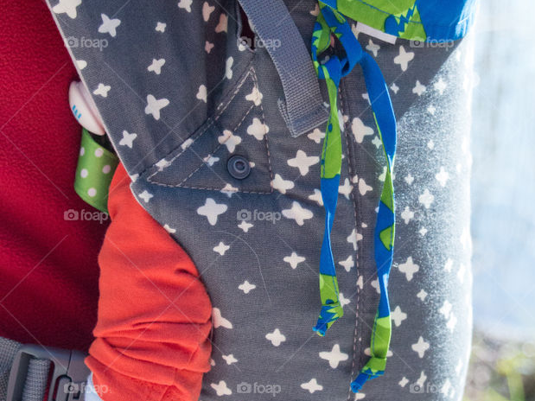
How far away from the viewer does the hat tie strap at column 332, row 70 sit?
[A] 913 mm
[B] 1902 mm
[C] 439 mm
A
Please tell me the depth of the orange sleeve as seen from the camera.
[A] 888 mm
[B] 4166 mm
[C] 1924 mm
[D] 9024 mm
A
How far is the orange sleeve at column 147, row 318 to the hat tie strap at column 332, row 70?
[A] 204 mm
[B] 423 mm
A
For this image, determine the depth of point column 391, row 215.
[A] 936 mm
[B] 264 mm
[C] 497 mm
A
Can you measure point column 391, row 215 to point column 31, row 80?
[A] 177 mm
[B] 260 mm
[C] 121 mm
B
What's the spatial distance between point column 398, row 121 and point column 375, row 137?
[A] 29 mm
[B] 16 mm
A
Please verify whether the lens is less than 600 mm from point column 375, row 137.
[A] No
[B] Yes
A
